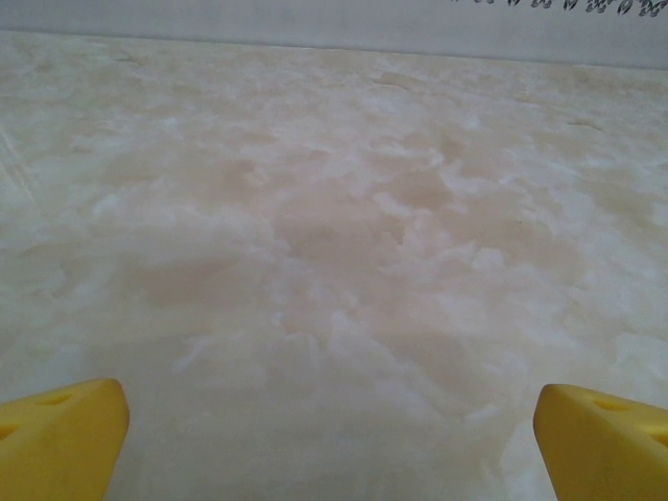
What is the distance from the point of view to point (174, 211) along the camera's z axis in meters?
0.221

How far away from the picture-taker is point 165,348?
16.8 cm

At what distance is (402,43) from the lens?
0.411 m

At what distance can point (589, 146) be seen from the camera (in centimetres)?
30.4

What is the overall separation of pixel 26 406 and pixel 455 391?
0.471ft

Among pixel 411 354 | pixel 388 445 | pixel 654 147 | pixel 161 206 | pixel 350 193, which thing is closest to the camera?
pixel 388 445

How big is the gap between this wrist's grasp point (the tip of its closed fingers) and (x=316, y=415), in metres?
0.067

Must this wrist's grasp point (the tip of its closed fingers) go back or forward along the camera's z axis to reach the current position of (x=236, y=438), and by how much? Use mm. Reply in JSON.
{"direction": "forward", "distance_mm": 53}

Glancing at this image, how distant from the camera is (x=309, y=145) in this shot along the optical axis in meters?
0.272

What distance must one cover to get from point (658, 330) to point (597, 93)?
265 mm

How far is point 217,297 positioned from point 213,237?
38 mm

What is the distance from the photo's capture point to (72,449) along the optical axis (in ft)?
0.251

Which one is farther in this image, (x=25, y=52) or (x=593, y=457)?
(x=25, y=52)

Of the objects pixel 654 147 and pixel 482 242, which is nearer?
pixel 482 242

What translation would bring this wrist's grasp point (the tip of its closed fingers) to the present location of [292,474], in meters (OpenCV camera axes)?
(-0.013, 0.042, 0.047)

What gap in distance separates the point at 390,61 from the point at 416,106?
82 millimetres

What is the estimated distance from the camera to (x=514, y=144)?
296 millimetres

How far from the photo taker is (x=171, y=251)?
0.202m

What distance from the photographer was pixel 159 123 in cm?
27.5

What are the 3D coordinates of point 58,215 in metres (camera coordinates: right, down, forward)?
(-0.140, -0.020, 0.212)

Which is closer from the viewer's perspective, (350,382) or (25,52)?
(350,382)

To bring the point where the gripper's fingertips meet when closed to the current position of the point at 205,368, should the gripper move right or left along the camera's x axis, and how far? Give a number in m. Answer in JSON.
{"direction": "left", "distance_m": 0.050}

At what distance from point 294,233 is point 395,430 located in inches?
4.29

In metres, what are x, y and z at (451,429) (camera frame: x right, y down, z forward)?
(0.047, 0.067, 0.156)

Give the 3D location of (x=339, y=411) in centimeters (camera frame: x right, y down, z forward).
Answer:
(0.5, 6.0, 15.7)

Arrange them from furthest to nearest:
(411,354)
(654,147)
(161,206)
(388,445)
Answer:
1. (654,147)
2. (161,206)
3. (411,354)
4. (388,445)

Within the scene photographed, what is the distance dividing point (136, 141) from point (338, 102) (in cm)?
14.8
